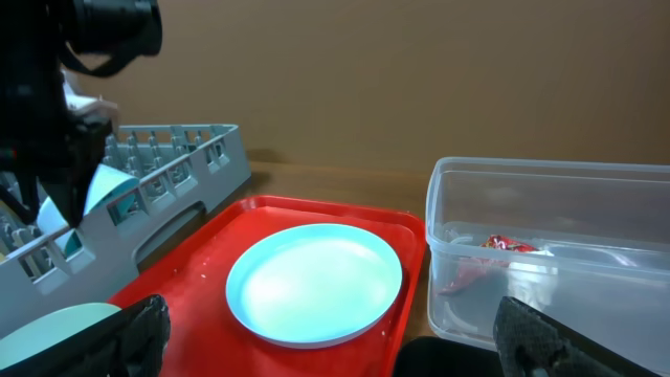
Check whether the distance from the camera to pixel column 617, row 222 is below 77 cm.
Yes
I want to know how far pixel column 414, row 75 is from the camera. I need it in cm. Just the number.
55.4
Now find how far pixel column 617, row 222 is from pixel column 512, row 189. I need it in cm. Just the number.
11.1
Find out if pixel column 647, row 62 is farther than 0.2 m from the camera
Yes
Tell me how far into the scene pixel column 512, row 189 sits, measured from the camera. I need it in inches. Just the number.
15.1
